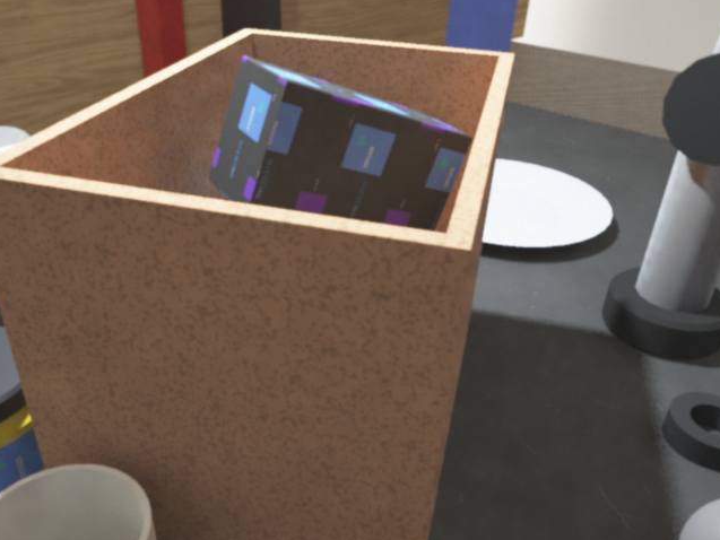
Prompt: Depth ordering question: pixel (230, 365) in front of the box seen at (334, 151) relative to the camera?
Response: yes

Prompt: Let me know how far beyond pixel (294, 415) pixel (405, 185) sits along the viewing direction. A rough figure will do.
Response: about 0.13 metres

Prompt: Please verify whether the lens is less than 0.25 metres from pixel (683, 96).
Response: no

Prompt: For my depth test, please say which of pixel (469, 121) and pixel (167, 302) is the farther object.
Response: pixel (469, 121)

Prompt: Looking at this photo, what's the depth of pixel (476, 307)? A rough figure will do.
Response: about 0.60 metres

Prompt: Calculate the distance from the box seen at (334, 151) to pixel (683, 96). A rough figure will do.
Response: about 0.26 metres

